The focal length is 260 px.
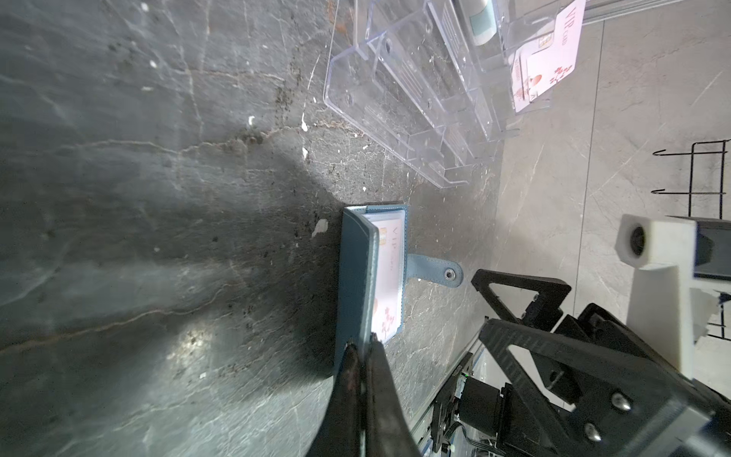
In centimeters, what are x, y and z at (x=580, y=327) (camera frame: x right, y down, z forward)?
(17.6, 8.5, 21.0)

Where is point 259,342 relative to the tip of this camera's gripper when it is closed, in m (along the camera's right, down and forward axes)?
(-0.048, 0.003, 0.023)

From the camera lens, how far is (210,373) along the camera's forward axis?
10.1 cm

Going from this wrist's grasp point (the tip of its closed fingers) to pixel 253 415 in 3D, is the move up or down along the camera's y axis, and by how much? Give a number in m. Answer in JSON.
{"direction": "down", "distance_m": 0.035}

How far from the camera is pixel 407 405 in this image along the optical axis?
0.277 metres

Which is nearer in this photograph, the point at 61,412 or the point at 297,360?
the point at 61,412

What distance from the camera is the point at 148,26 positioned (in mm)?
77

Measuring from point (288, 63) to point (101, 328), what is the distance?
0.114 metres

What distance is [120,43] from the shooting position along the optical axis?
7.3 centimetres

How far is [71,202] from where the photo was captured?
68 mm

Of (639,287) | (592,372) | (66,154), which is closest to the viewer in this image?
(66,154)

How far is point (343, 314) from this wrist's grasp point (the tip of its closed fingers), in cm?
5.5

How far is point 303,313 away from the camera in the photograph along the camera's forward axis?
13.8 centimetres

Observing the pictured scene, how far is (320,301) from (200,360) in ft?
0.203

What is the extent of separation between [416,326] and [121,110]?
0.277 metres

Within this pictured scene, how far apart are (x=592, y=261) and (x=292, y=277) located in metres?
0.727

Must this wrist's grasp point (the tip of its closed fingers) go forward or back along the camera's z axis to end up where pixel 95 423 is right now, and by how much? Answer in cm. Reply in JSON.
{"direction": "back", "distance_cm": 1.8}

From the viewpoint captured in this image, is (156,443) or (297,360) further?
(297,360)

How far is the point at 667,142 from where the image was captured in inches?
20.96

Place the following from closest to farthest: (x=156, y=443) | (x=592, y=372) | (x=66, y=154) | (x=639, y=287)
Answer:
(x=66, y=154) < (x=156, y=443) < (x=592, y=372) < (x=639, y=287)

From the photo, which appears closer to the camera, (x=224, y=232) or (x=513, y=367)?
(x=224, y=232)

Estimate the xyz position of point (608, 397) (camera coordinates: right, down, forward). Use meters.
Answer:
(0.127, 0.088, 0.134)

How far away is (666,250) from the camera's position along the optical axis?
0.149m

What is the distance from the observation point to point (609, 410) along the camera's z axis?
0.133m

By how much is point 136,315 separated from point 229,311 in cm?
3.0

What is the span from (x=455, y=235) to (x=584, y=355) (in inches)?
9.27

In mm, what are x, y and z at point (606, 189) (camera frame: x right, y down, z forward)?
(551, -57, 583)
